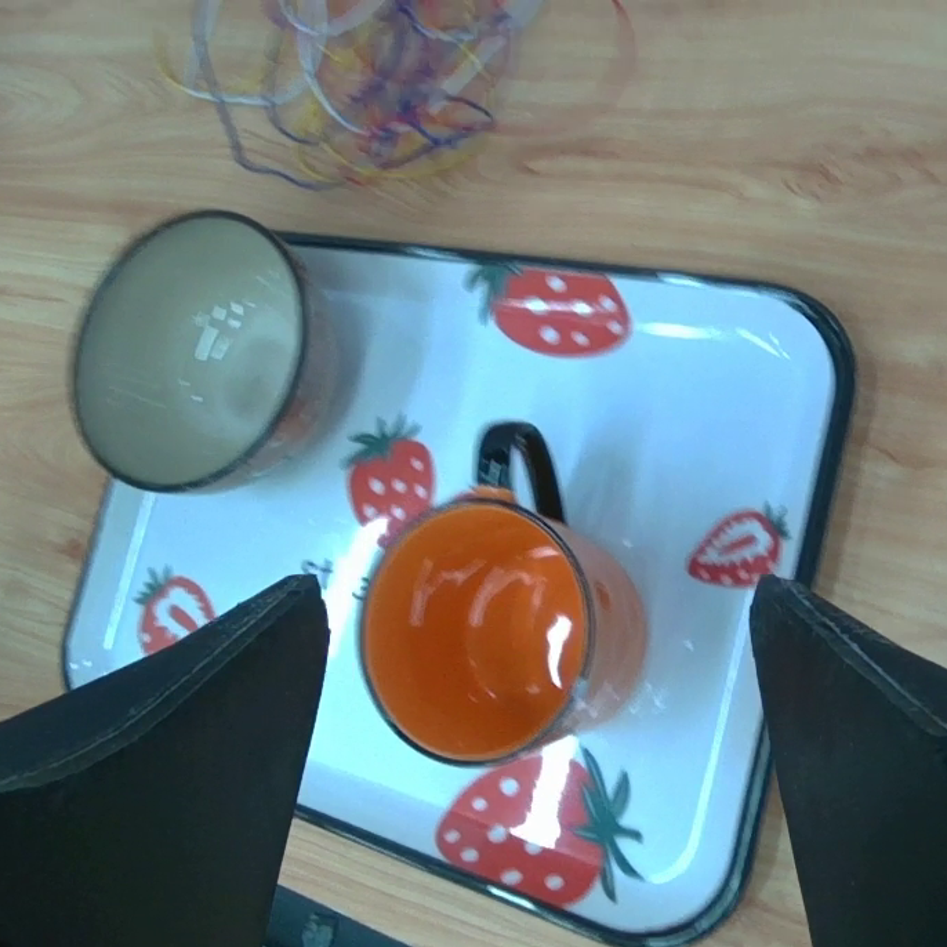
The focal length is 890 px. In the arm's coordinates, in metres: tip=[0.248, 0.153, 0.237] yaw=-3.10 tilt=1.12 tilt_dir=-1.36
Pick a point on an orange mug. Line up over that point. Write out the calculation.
Orange mug: pixel (504, 630)
Where the gripper would land: (731, 648)
Gap right in the image ≈ -0.094 m
Gap up in the image ≈ 0.009 m
Image right, in the arm's axes = (cos(yaw), sin(yaw)) = (cos(-3.10), sin(-3.10)) = (-0.999, -0.042)
Image up, in the arm's axes = (-sin(yaw), cos(yaw)) = (0.042, -0.999)
Move = gap right · image right + gap up · image up = -0.094 · (-0.999, -0.042) + 0.009 · (0.042, -0.999) = (0.094, -0.005) m
Goal = tip + move = (0.248, 0.153) + (0.094, -0.005) = (0.342, 0.148) m
Distance to move = √(0.094² + (-0.005)²) = 0.094 m
Already lined up (within 0.02 m)? 0.094 ≥ 0.02, so no
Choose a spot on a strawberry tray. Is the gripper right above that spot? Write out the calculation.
Strawberry tray: pixel (677, 374)
Where the gripper would land: (731, 648)
Gap right in the image ≈ -0.016 m
Gap up in the image ≈ 0.115 m
Image right, in the arm's axes = (cos(yaw), sin(yaw)) = (cos(-3.10), sin(-3.10)) = (-0.999, -0.042)
Image up, in the arm's axes = (-sin(yaw), cos(yaw)) = (0.042, -0.999)
Move = gap right · image right + gap up · image up = -0.016 · (-0.999, -0.042) + 0.115 · (0.042, -0.999) = (0.021, -0.114) m
Goal = tip + move = (0.248, 0.153) + (0.021, -0.114) = (0.269, 0.039) m
Distance to move = √(0.021² + (-0.114)²) = 0.116 m
Lined up (within 0.02 m)? 0.116 ≥ 0.02, so no
